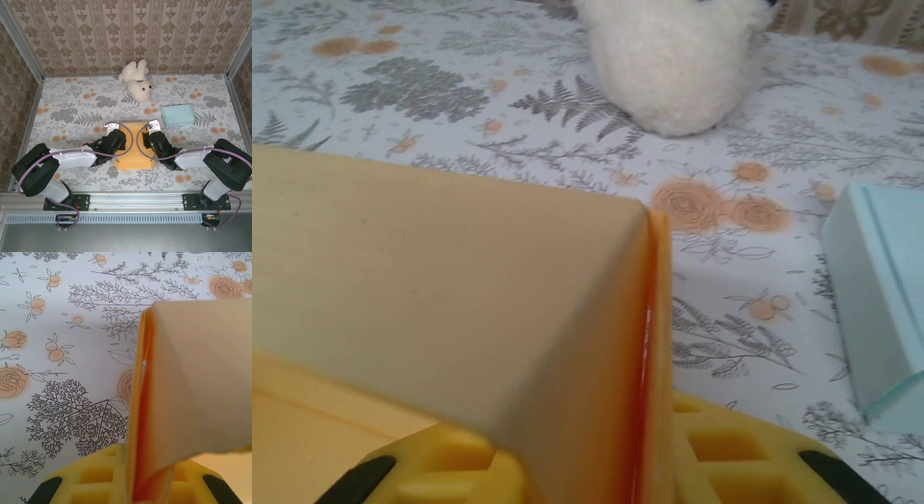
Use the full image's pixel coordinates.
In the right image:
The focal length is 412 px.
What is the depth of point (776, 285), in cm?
21.1
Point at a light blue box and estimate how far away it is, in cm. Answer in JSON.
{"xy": [882, 285], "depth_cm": 16.3}
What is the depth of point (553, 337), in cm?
7.3
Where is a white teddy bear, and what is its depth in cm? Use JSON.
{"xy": [672, 54], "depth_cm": 23.4}
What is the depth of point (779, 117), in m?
0.31
